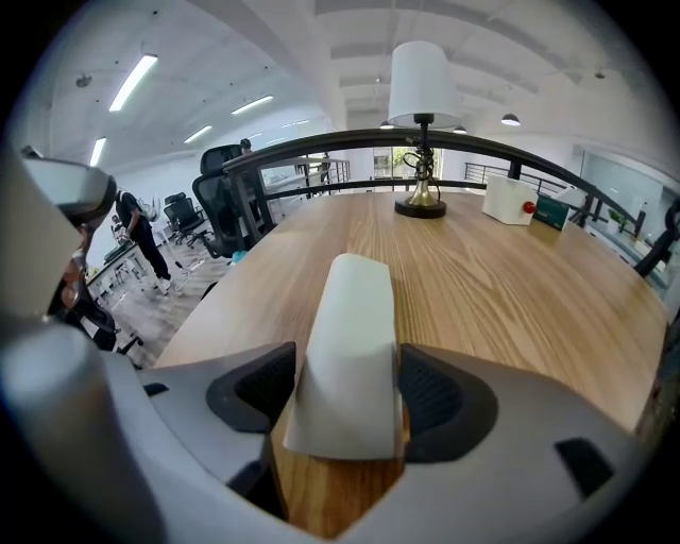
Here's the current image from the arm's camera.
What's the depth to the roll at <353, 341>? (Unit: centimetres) It's about 9.6 cm away.
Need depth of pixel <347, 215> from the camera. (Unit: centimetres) Looks like 39.0 cm.
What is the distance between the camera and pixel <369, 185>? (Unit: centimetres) Approximately 72.1 cm.
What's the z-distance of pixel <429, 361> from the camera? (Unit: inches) 2.4 in, roughly.
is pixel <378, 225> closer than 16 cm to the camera No
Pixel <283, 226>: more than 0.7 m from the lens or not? No
